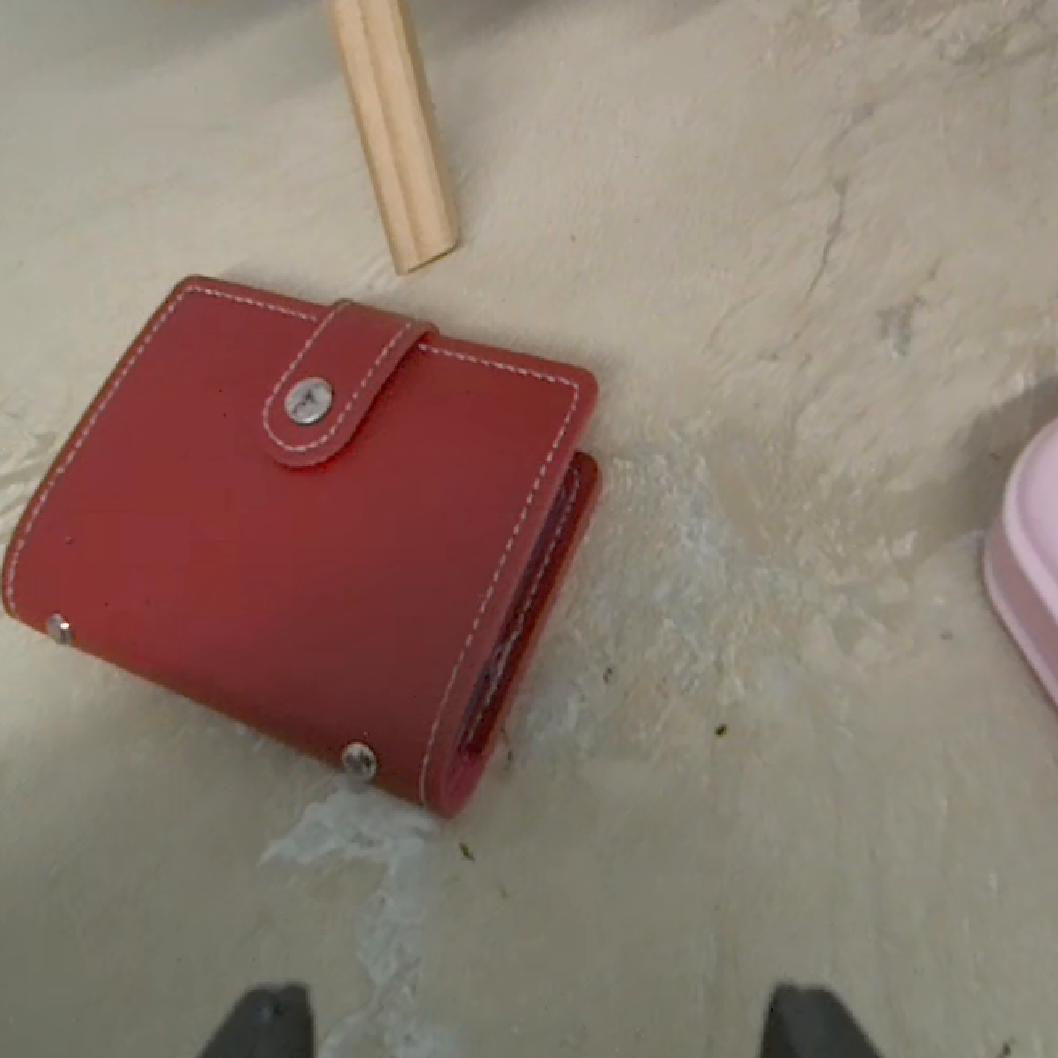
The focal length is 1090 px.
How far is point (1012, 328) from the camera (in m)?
0.21
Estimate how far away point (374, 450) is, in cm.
21.2
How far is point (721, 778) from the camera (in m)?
0.19
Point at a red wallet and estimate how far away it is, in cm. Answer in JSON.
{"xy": [308, 505], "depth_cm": 21.0}
